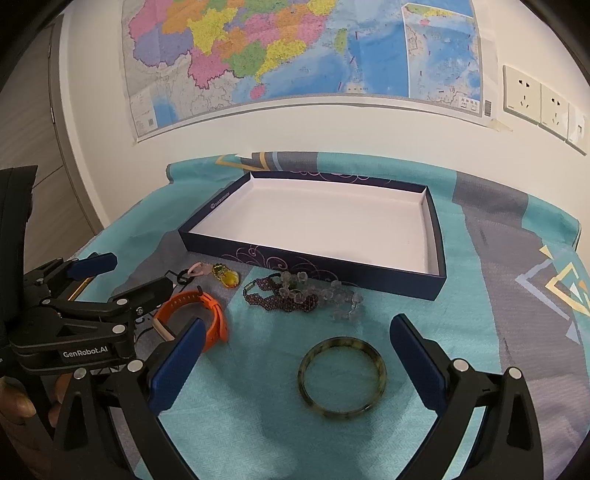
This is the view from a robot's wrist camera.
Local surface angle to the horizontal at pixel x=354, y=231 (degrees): 1
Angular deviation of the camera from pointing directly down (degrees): 53
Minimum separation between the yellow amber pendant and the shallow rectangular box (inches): 0.4
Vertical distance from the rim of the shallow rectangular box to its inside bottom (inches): 1.1
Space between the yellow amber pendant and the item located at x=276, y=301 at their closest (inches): 0.3
